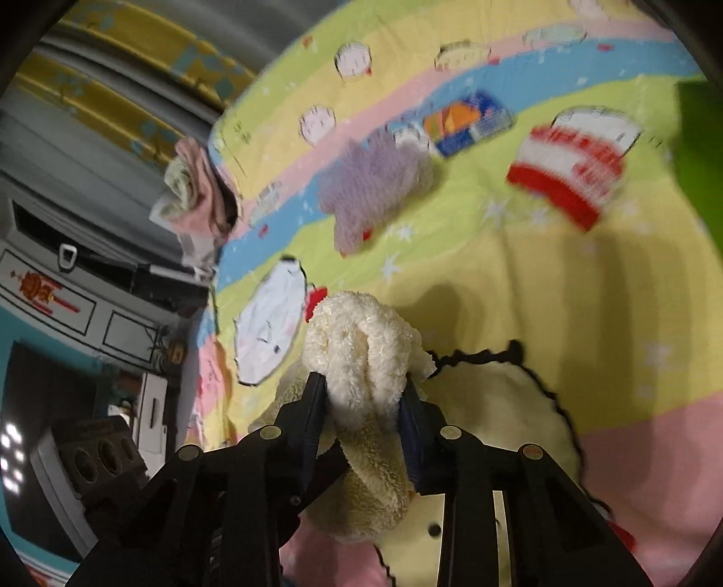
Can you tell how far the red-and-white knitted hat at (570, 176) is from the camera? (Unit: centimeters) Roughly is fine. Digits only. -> 10
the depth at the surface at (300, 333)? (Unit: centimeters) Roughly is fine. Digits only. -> 26
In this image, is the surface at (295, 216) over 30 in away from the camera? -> no
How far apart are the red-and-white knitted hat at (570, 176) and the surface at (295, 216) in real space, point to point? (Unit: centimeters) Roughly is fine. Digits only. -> 34
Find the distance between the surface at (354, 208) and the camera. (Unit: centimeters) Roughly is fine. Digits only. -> 21
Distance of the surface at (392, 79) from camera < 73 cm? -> yes
